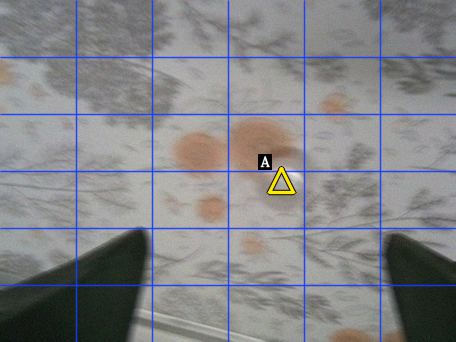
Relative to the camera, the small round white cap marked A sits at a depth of 25 centimeters.
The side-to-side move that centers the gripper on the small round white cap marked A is 1 centimeter to the right.
